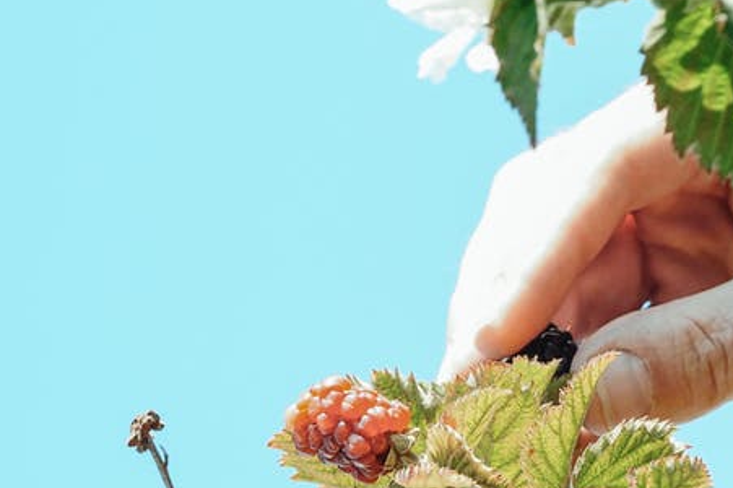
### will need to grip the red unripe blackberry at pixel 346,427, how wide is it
That'd be about 18 mm.

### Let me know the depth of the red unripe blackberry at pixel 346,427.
Its depth is about 508 mm.

